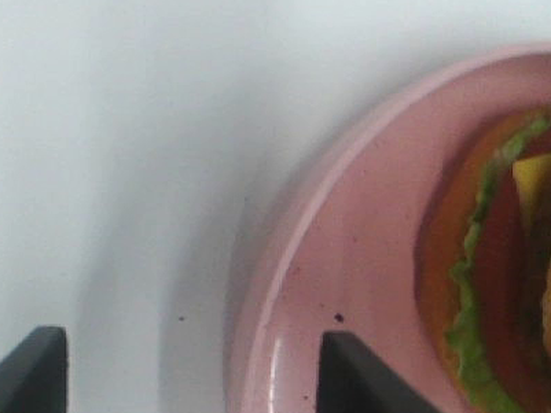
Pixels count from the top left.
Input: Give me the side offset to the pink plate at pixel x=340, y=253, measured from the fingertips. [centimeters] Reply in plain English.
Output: Something like 4.3 cm right.
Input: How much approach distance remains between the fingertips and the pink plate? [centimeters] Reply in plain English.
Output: Something like 8.4 cm.
